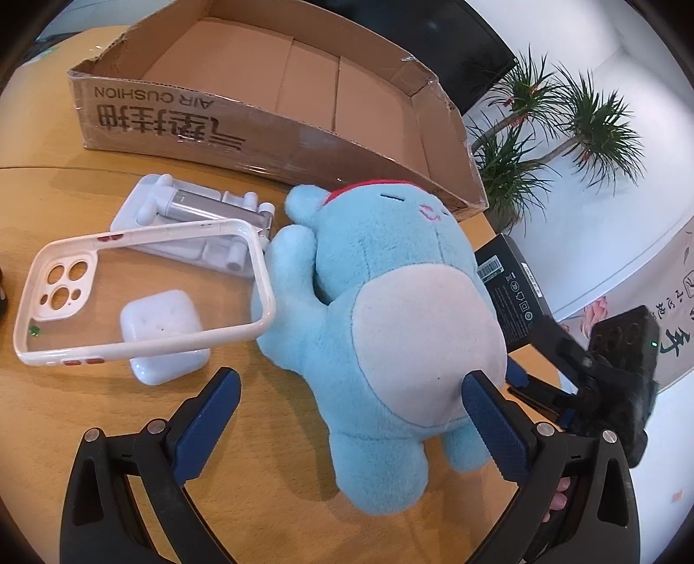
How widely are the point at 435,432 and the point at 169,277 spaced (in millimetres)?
168

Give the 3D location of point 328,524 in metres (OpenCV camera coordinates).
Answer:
(-0.011, 0.133, 0.111)

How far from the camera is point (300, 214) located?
0.17 m

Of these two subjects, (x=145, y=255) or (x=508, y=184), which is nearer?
(x=145, y=255)

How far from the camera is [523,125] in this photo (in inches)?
41.24

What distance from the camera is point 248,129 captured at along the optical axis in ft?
0.50

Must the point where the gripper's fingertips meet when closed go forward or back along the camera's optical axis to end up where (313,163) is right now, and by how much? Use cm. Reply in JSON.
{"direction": "forward", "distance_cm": 6.5}

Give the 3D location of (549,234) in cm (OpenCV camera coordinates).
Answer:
(132.8, -39.3, 136.7)

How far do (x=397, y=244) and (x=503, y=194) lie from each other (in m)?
1.43

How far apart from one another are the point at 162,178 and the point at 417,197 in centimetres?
16.0

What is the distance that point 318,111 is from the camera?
0.27 m

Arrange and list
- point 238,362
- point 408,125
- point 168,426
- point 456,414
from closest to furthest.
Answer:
point 168,426, point 456,414, point 238,362, point 408,125

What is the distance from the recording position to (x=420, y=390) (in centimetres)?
10.5

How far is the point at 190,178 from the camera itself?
0.17 m

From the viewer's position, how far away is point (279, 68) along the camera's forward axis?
0.839 ft

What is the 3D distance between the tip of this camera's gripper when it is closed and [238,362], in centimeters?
6.0

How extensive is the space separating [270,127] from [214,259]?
9.7 cm

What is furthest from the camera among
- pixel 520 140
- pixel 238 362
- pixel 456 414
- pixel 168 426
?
pixel 520 140

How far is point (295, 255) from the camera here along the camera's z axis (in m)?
0.14

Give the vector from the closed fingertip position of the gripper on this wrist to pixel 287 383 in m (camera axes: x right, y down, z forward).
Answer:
(-0.035, 0.017, 0.017)

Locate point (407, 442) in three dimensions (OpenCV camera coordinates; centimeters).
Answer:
(2.7, 6.8, 10.7)

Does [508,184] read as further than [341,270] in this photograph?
Yes

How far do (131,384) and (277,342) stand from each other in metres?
0.08

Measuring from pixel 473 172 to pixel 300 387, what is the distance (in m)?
0.32

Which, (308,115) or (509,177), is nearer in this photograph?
(308,115)

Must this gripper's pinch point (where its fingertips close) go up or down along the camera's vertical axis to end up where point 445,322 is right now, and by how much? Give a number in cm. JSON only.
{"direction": "up", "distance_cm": 2.2}

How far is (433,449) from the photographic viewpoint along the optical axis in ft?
0.58
